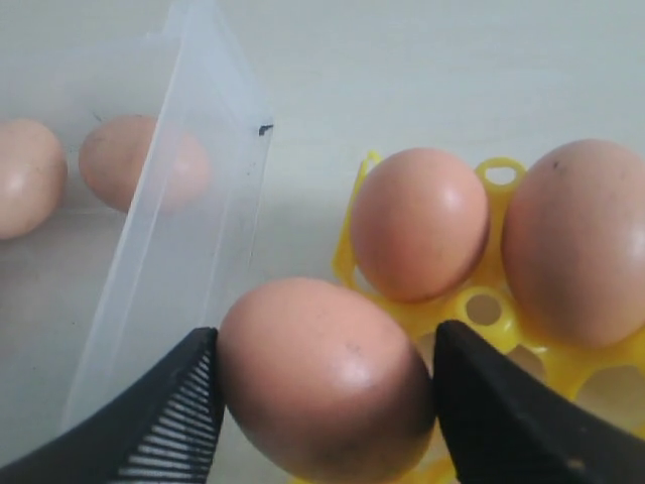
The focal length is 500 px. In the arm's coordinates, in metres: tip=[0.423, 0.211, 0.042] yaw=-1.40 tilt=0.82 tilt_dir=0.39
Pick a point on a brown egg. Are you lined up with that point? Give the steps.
Brown egg: at (323, 387)
Going straight down, the gripper lands at: (327, 362)
Offset right in the image ~ 0.004 m
Offset up in the image ~ -0.009 m
Image right, in the arm's axes = (cos(yaw), sin(yaw)) = (cos(-1.40), sin(-1.40)) = (0.170, -0.985)
Image up, in the arm's axes = (-sin(yaw), cos(yaw)) = (0.985, 0.170)
Move = offset right * image right + offset up * image up = 0.004 * (0.170, -0.985) + (-0.009) * (0.985, 0.170) = (-0.008, -0.005) m
Target = tip + move = (0.423, 0.211) + (-0.008, -0.005) = (0.415, 0.206) m
Length of the move = sqrt((-0.008)**2 + (-0.005)**2) = 0.009 m
Lined up (within 0.02 m)? 0.009 < 0.02, so yes
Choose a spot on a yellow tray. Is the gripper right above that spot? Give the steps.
Yellow tray: at (486, 308)
Going straight down, the gripper lands at: (327, 362)
Offset right in the image ~ 0.041 m
Offset up in the image ~ 0.017 m
Image right, in the arm's axes = (cos(yaw), sin(yaw)) = (cos(-1.40), sin(-1.40)) = (0.170, -0.985)
Image up, in the arm's axes = (-sin(yaw), cos(yaw)) = (0.985, 0.170)
Move = offset right * image right + offset up * image up = 0.041 * (0.170, -0.985) + 0.017 * (0.985, 0.170) = (0.024, -0.037) m
Target = tip + move = (0.423, 0.211) + (0.024, -0.037) = (0.447, 0.174) m
Length of the move = sqrt(0.024**2 + (-0.037)**2) = 0.044 m
Lined up (within 0.02 m)? 0.044 >= 0.02, so no
